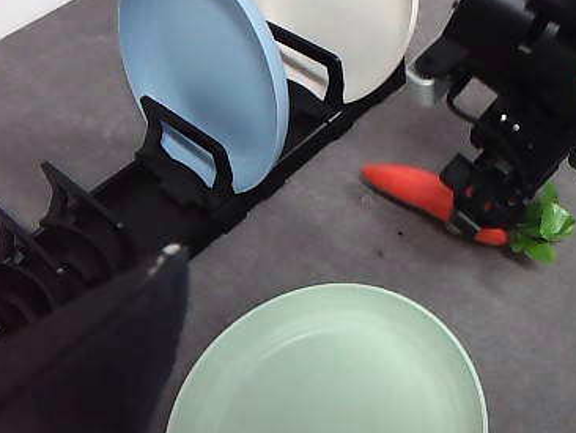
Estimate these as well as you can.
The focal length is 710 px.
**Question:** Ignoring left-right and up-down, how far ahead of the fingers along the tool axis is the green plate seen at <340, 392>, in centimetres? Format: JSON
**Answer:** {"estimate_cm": 27.7}

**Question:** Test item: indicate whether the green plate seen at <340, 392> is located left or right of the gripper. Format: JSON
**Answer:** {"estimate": "left"}

